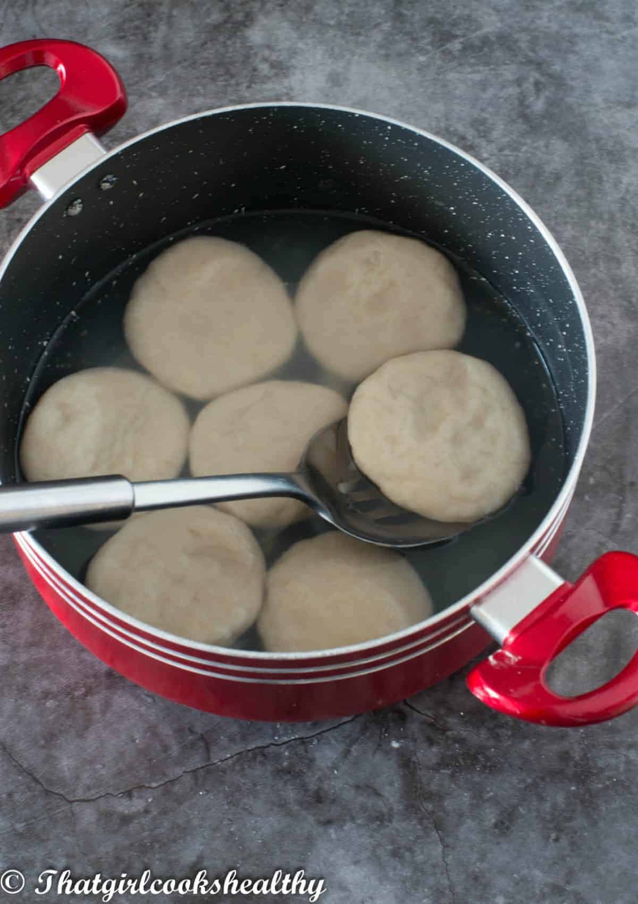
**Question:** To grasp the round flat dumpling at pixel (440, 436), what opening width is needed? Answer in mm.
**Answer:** 78mm

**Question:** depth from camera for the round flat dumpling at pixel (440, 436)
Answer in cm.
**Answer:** 63.8cm

